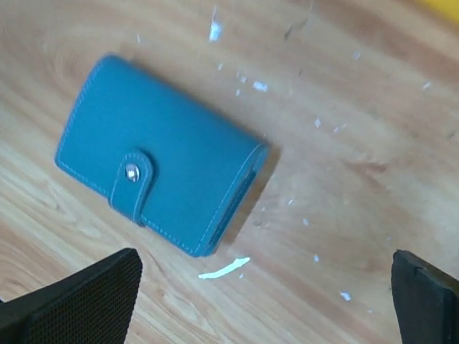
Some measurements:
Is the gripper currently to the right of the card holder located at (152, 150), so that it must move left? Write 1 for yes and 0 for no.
1
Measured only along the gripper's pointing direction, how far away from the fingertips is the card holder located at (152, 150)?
8.9 centimeters.
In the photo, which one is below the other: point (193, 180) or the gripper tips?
The gripper tips.
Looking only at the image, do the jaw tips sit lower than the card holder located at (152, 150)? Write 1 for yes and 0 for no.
1.
